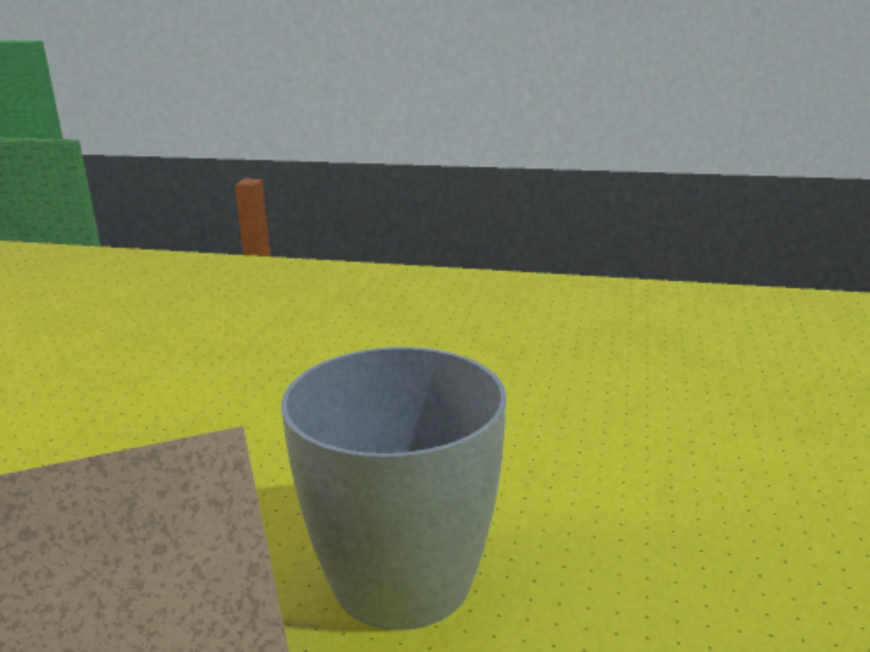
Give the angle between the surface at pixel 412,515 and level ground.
roughly 85°

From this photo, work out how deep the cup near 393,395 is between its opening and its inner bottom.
roughly 0.09 metres

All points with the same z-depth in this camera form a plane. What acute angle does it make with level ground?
roughly 66°

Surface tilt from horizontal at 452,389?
roughly 87°

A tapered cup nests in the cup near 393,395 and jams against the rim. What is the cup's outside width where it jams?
roughly 0.09 metres

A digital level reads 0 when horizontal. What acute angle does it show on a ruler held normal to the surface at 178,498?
roughly 39°

